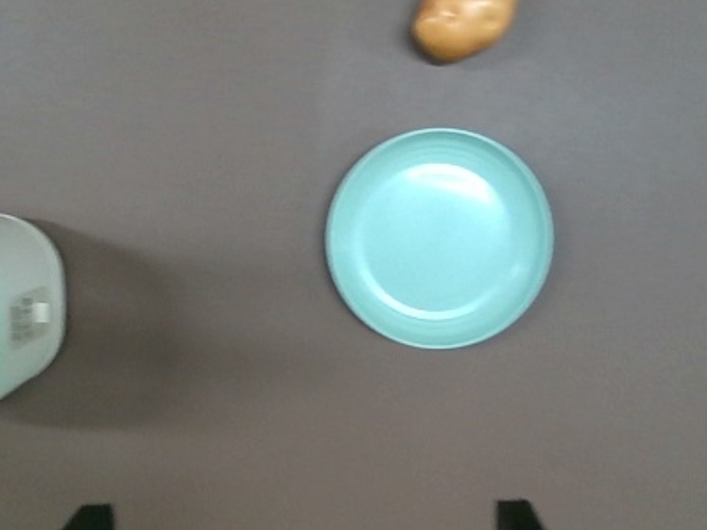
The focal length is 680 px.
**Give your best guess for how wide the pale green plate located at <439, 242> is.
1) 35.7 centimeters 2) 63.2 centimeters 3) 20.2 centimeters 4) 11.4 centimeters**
3

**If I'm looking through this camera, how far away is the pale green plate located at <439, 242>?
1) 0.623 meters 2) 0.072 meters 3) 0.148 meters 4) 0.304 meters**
1

